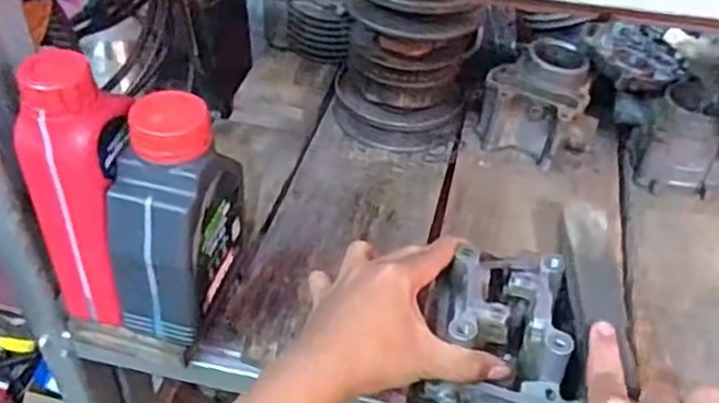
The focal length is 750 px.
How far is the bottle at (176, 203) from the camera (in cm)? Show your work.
Endpoints: (174, 90), (174, 344)
Actual span ~ 19.1 cm
Apparent span = 344 - 90 = 254 px
Distance = focal length * actual span / apparent span = 750 * 19.1 / 254 = 56.4 cm
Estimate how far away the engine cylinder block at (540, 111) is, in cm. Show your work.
Endpoints: (553, 37), (516, 150)
Actual span ~ 12.6 cm
Apparent span = sqrt((553 - 516)**2 + (150 - 37)**2) = 119 px
Distance = focal length * actual span / apparent span = 750 * 12.6 / 119 = 79.4 cm
